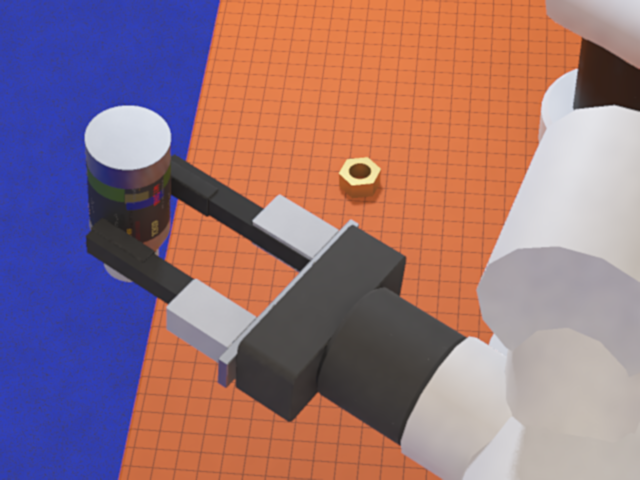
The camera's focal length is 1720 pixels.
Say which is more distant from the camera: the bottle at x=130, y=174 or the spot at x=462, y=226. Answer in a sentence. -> The spot at x=462, y=226 is the farther one.
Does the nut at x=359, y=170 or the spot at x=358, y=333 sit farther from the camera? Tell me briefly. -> the nut at x=359, y=170
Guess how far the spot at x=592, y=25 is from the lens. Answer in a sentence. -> The depth is 44.4 inches.
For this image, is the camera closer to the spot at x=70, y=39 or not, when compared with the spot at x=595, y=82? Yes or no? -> No.
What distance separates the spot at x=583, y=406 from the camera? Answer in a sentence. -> The depth is 30.6 inches.
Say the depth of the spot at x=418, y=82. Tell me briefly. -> Looks like 50.8 inches.
